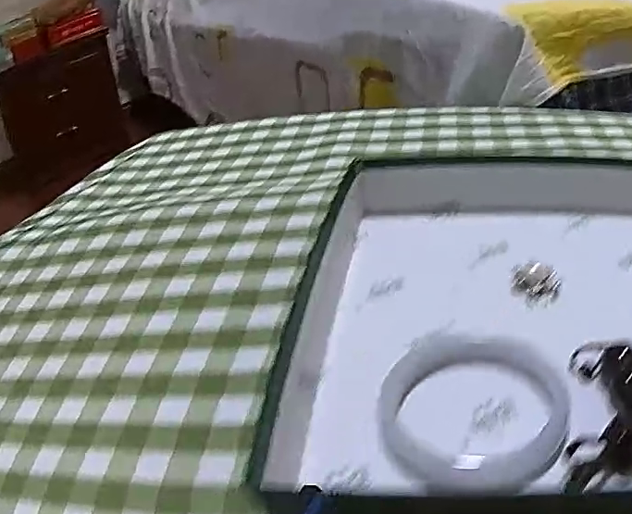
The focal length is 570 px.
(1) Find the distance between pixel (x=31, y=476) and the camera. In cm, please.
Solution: 21.5
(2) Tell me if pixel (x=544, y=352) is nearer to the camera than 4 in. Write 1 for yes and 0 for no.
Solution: 0
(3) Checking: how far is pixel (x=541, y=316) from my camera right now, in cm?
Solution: 23.3
